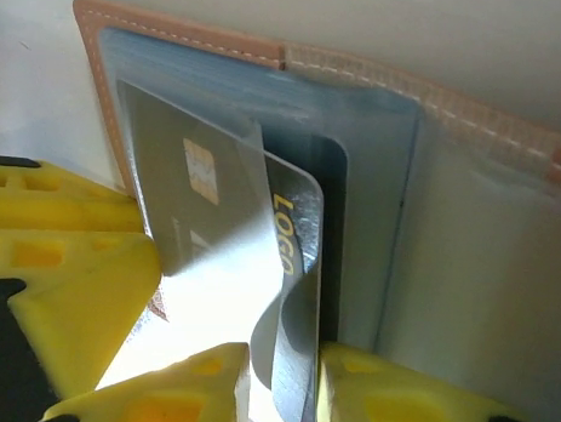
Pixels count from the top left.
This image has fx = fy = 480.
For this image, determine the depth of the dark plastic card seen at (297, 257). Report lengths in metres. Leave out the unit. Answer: 0.085
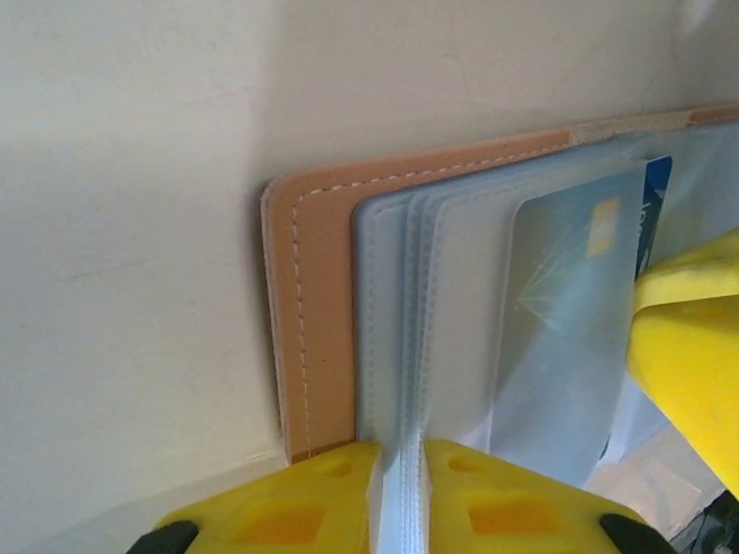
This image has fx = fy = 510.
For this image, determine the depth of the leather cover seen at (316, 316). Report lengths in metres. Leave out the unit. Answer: 0.076
